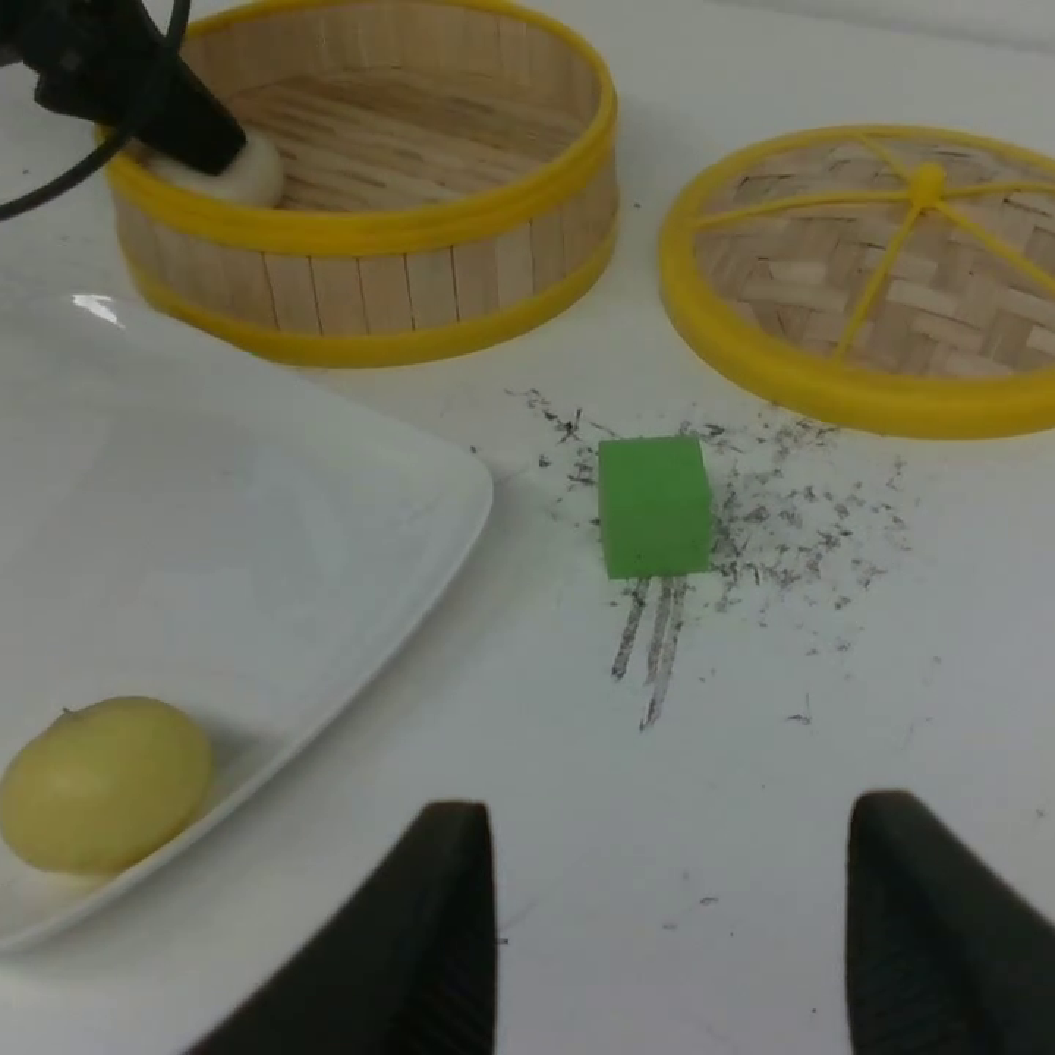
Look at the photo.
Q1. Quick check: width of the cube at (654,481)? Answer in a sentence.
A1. The breadth of the cube at (654,481) is about 3.7 centimetres.

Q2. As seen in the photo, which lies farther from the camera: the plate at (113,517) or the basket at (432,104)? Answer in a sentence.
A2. In terms of distance to the camera, between the plate at (113,517) and the basket at (432,104) the larger belongs to the basket.

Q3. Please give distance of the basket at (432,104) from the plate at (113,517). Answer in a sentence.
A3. The basket at (432,104) and the plate at (113,517) sit about 28.3 centimetres from each other.

